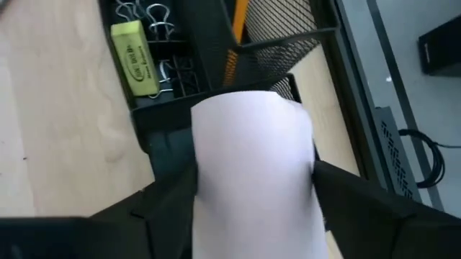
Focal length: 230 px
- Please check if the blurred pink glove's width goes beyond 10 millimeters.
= not in view
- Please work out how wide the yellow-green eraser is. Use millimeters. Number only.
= 21
